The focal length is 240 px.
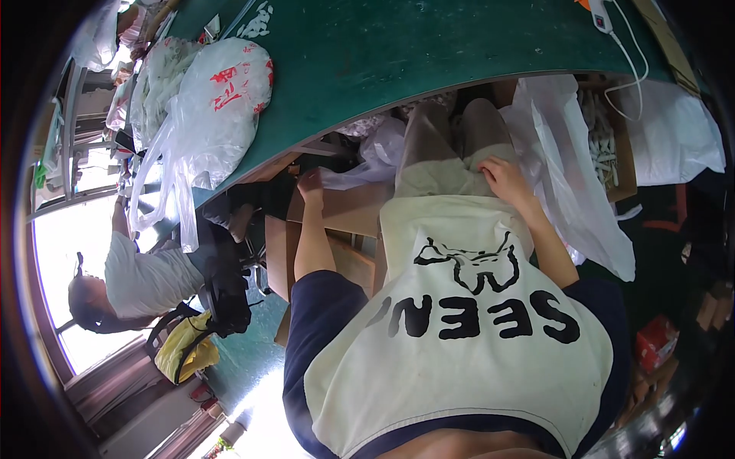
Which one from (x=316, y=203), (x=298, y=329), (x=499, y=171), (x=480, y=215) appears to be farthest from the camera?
(x=316, y=203)

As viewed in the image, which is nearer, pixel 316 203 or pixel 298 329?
pixel 298 329

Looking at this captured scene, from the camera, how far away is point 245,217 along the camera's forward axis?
123.5 centimetres

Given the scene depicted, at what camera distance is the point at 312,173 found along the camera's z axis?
0.60 m

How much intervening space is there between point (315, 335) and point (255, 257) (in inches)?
46.33

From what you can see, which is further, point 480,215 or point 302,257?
point 480,215

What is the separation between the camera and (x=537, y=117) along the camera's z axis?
11.44 inches

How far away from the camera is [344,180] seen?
2.460 feet

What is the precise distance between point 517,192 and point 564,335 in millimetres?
291

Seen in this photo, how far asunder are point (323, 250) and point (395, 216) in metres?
0.17

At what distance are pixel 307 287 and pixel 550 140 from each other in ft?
1.71

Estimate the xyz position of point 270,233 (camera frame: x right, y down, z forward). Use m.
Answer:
(-0.510, 0.001, 0.996)

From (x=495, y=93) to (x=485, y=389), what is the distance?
43.67 inches

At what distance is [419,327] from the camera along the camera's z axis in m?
0.19

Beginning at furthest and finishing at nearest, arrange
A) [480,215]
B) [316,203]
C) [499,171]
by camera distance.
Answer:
[316,203] > [480,215] > [499,171]

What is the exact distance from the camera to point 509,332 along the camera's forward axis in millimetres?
155

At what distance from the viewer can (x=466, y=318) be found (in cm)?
18.4

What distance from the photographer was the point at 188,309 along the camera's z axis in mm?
818

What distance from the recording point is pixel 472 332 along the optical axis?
0.17m

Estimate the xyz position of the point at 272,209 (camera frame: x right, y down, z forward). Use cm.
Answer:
(-71.5, -15.5, 141.7)

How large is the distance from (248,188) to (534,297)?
151.9 cm

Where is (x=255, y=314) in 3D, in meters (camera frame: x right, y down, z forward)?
(-0.987, 0.640, 1.574)
